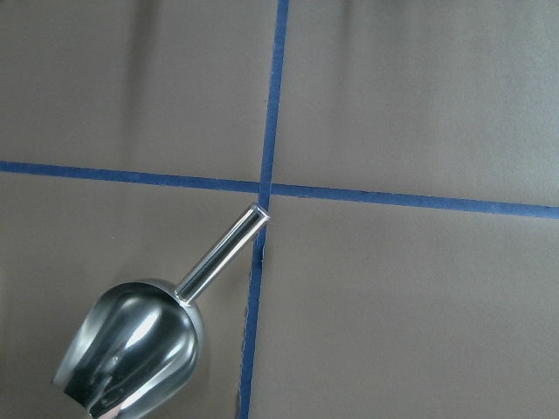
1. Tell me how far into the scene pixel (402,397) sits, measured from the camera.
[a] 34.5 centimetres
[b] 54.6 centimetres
[a]
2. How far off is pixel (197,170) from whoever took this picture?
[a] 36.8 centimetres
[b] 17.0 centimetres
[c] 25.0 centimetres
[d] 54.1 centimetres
[a]
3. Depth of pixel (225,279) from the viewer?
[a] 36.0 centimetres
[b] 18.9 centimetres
[a]
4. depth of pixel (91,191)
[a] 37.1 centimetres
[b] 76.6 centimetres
[a]
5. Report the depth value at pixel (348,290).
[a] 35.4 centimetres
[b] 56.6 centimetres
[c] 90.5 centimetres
[a]
